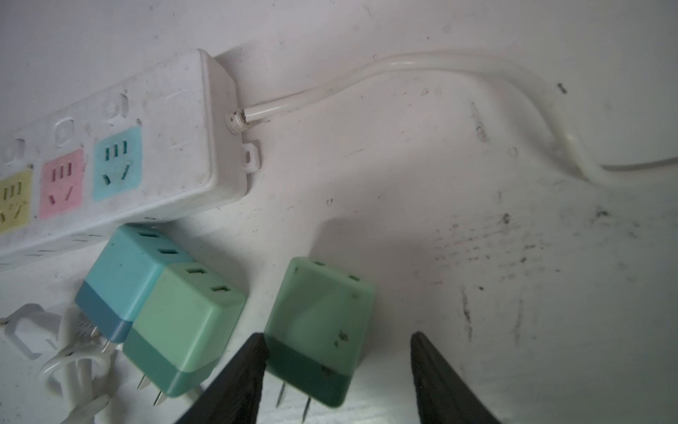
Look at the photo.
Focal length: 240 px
Query: Horizontally, is the white power strip at (111, 165) to the left or right of the gripper in the frame?
Result: left
Query: which direction does the white power strip at (111, 165) need to be dragged to reach the green plug at (319, 305), right or left?
Result: right
Query: Taking the green plug at (319, 305) as the starting point, is the white power strip at (111, 165) up or down in the frame?
Result: up
Query: Does a forward translation of 0.1 m carry the gripper's fingertips past the point level with the white power strip at (111, 165)? Write 1 for yes and 0 for no.
Result: 1
